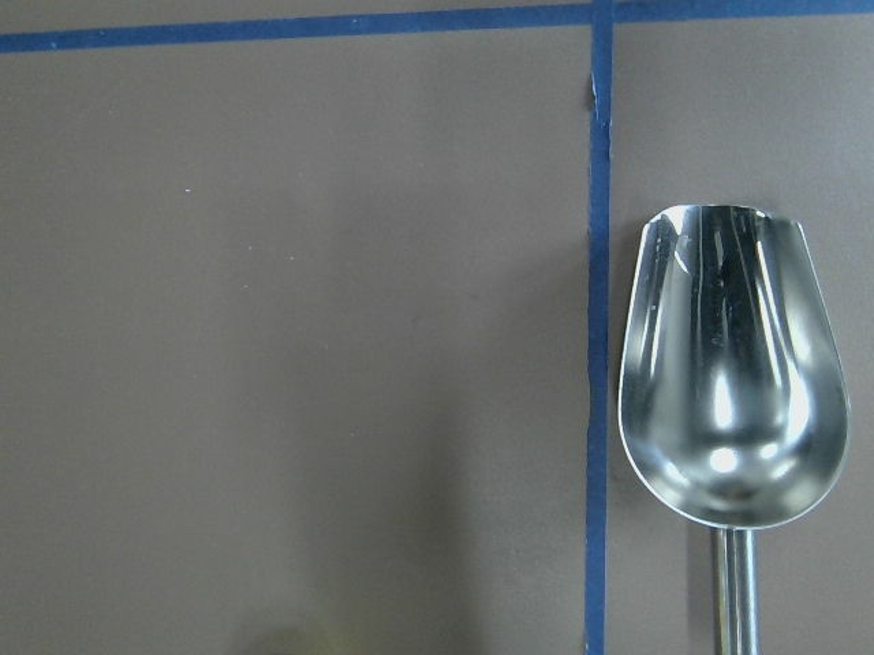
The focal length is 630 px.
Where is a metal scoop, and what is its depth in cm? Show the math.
Location: (735, 408)
Opposite edges: (621, 426), (847, 434)
Span in the image = √((847 − 621)² + (434 − 426)²) = 226 px
Physical span ≈ 9.7 cm
Distance from the camera = focal length × physical span / span in the image = 630 × 9.7 / 226 = 27.0 cm
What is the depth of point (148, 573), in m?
0.349
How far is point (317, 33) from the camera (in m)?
0.322
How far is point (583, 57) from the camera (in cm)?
31.1
